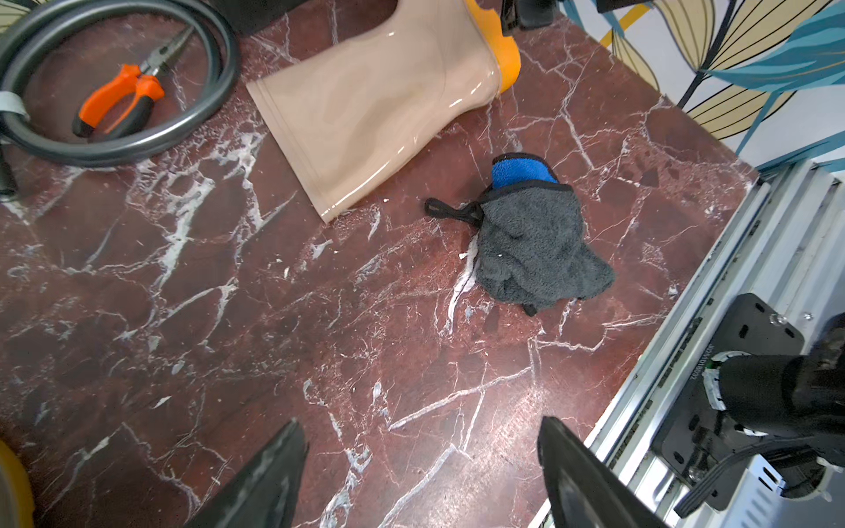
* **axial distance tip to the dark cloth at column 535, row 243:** 16.7 cm
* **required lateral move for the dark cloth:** right
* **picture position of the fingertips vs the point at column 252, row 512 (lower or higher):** higher
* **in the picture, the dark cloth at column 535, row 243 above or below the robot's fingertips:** above
